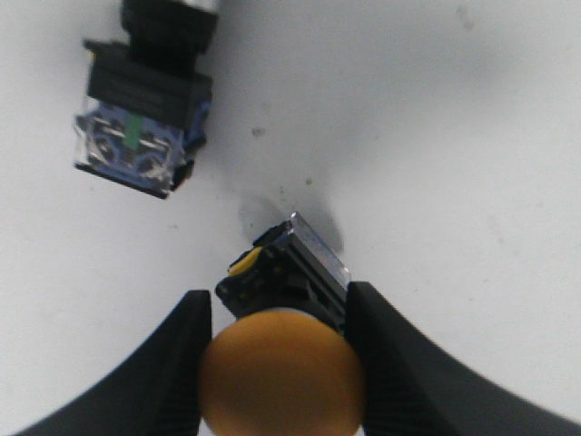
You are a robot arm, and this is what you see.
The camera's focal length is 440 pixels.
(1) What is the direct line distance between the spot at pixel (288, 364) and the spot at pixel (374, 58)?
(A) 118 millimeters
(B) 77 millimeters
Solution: (A)
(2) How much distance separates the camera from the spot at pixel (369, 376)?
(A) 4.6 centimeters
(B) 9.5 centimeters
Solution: (B)
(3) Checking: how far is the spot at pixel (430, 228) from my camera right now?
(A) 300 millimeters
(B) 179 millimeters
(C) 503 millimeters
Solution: (B)
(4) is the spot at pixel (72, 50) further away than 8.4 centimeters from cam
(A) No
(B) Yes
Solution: (B)
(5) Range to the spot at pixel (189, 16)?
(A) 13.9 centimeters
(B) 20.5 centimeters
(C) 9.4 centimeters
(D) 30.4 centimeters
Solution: (A)
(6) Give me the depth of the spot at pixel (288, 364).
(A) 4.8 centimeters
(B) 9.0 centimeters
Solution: (B)
